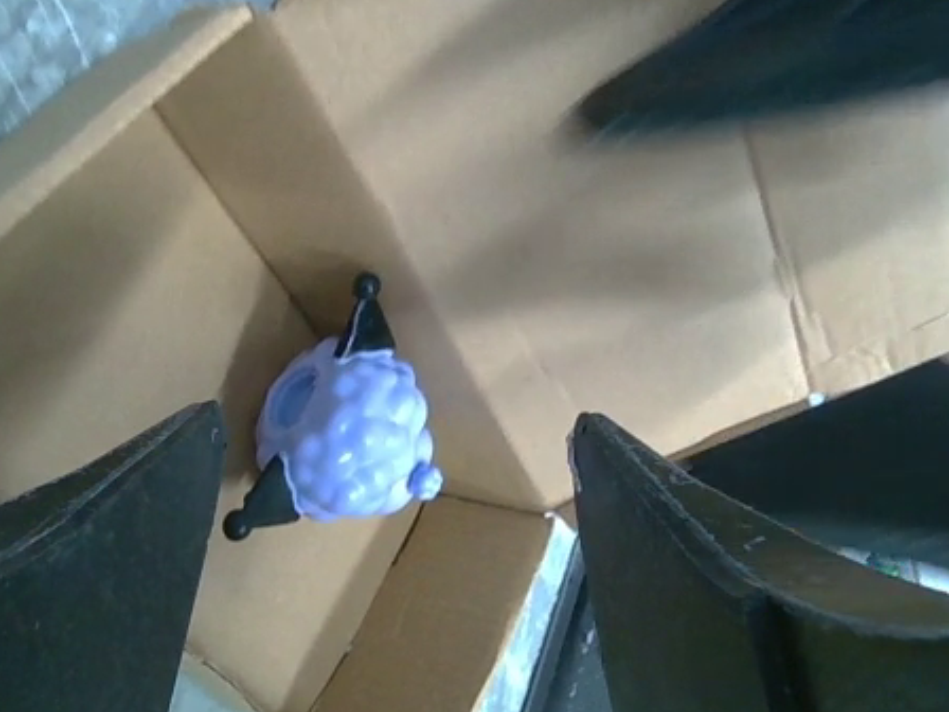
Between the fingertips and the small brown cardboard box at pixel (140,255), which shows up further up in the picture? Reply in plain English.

The small brown cardboard box at pixel (140,255) is further up in the picture.

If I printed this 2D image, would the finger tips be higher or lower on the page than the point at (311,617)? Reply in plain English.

In the 2D image, the finger tips appear higher than the point at (311,617).

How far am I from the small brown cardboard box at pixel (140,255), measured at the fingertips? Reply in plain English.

Right now, the small brown cardboard box is 94 millimetres from the gripper tips.

